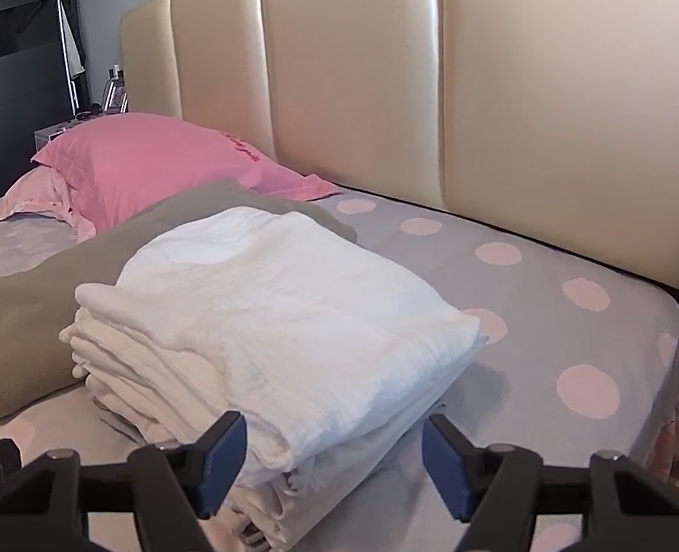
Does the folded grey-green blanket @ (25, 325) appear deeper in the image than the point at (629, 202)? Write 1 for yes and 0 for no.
0
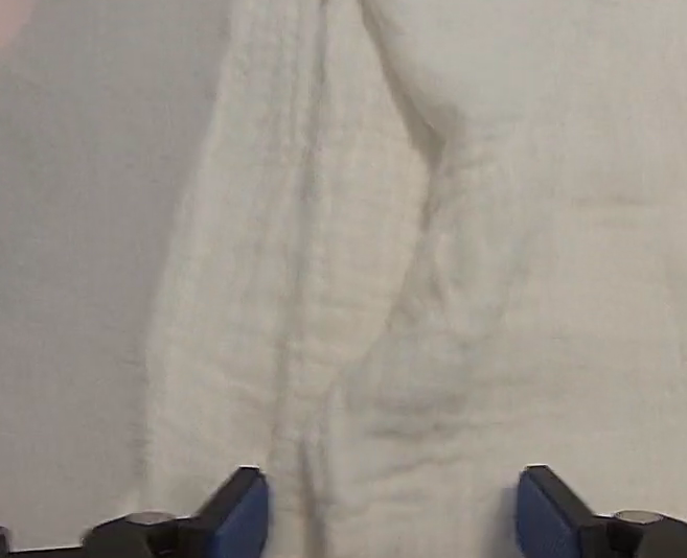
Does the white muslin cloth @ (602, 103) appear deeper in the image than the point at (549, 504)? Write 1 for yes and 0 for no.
1
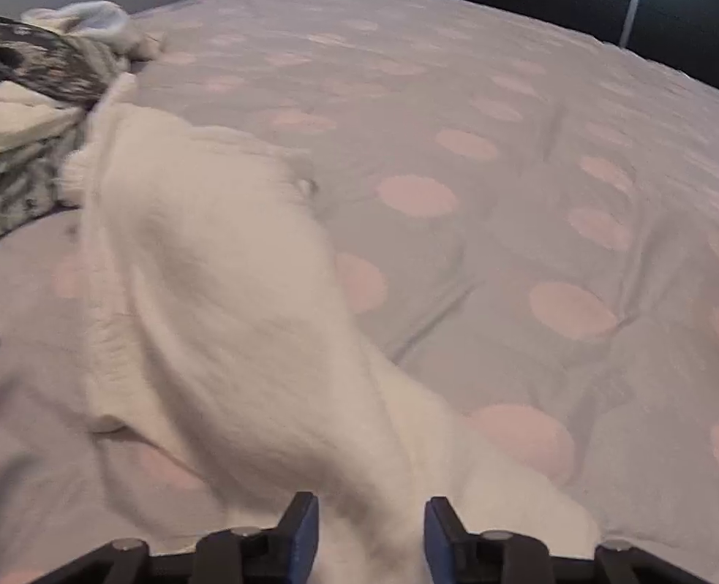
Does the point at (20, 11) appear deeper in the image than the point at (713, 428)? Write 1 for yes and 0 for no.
1
